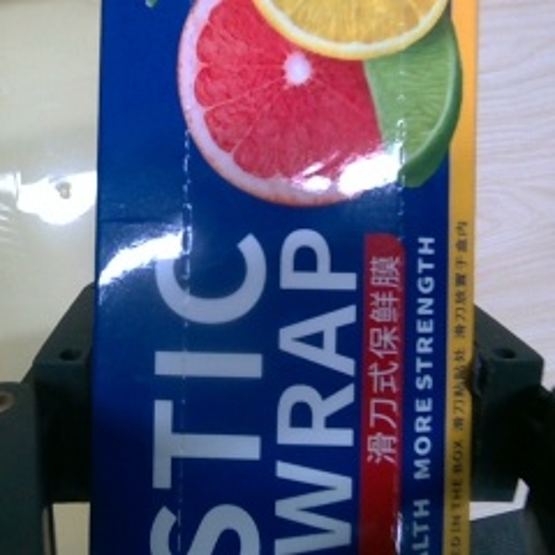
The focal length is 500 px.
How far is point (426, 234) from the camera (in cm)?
7.2
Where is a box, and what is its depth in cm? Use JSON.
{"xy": [285, 156], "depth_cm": 7.2}
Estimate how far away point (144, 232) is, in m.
0.072
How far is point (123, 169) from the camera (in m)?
0.072
